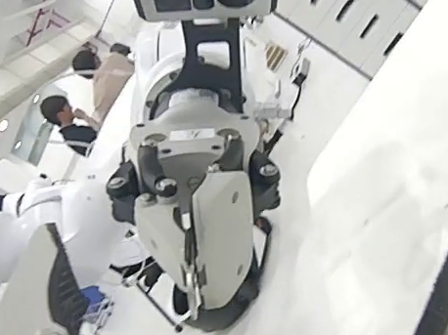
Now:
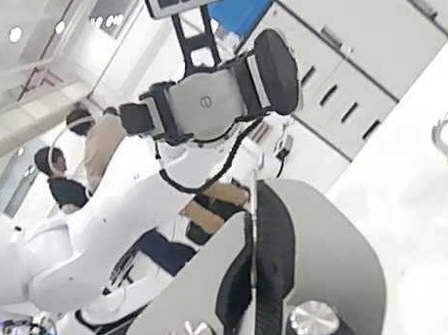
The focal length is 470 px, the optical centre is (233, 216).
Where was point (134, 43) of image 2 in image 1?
out of view
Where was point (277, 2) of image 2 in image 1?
out of view
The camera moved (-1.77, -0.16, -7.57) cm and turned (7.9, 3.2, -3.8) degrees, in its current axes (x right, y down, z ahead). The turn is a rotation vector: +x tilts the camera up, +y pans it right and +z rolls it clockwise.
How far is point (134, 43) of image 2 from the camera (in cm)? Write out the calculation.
In image 1: out of view, so can't triangulate
Depth ~ 609.2 cm
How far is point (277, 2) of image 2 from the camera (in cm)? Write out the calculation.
In image 1: out of view, so can't triangulate
Depth ~ 210.9 cm
